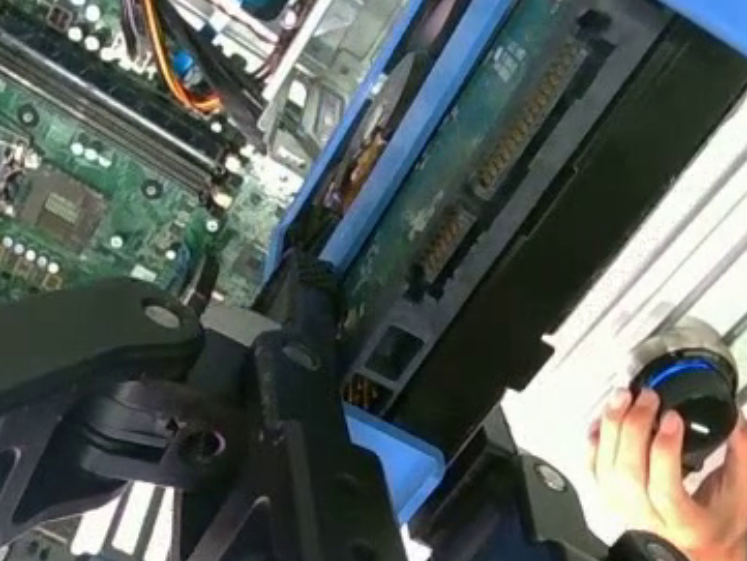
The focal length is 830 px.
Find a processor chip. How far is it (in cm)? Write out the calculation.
Position in the image: (63, 208)
Opposite edges: (28, 193), (96, 227)
Size in the image = √((96 − 28)² + (227 − 193)²) = 76 px
True size ≈ 4.2 cm
Distance from the camera = focal length × true size ÷ size in the image = 830 × 4.2 ÷ 76 = 45.9 cm
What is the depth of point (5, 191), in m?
0.46
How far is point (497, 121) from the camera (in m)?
0.11
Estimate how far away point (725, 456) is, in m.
0.51
